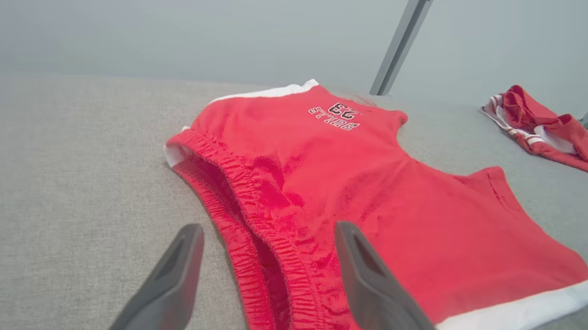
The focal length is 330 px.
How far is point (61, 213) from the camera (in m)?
0.206
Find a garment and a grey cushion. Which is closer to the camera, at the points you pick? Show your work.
Garment: at (551, 134), depth: about 47.5 cm
Grey cushion: at (18, 204), depth: about 20.3 cm
Depths: 20.3 < 47.5
Answer: grey cushion
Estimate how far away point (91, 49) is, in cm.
60.0
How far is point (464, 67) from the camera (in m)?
0.873
